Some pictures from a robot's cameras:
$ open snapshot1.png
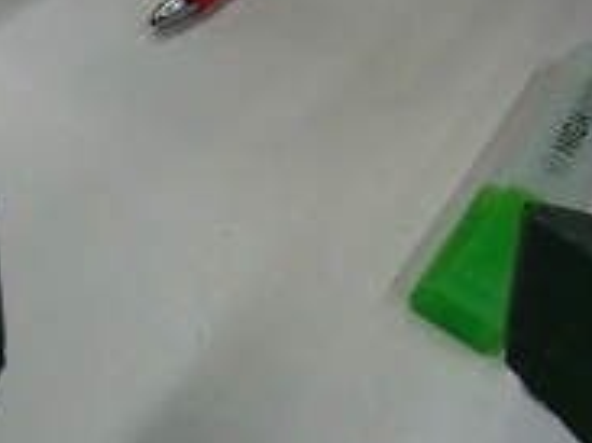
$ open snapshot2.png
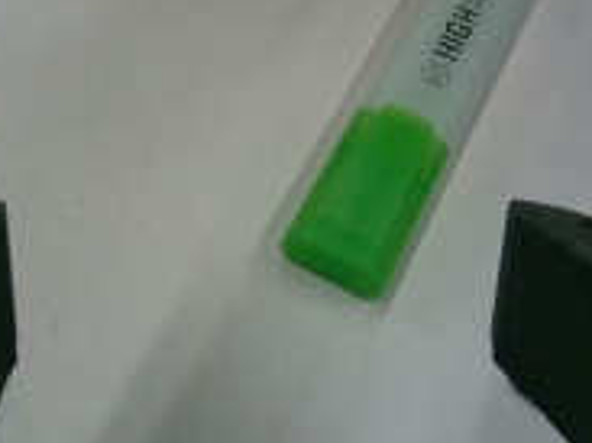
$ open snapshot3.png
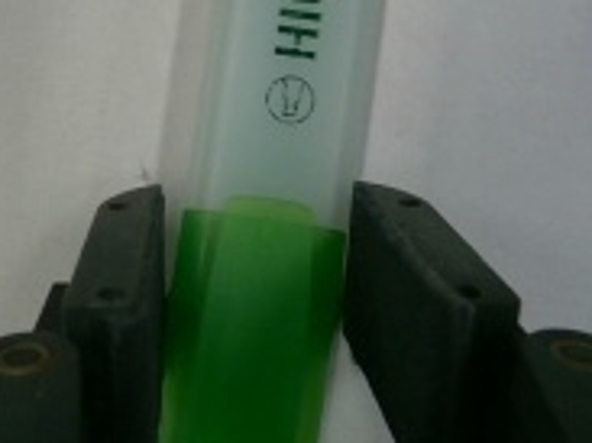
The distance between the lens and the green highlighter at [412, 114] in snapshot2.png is 16.7 cm.
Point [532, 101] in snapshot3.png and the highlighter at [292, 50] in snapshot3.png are 4.4 cm apart.
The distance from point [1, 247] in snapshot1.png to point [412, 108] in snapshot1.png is 13.0 cm.
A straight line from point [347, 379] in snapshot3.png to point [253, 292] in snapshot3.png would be 3.3 cm long.
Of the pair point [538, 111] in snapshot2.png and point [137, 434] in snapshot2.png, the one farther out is point [538, 111] in snapshot2.png.
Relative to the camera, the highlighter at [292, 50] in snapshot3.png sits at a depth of 10.1 cm.
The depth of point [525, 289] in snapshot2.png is 10.0 cm.
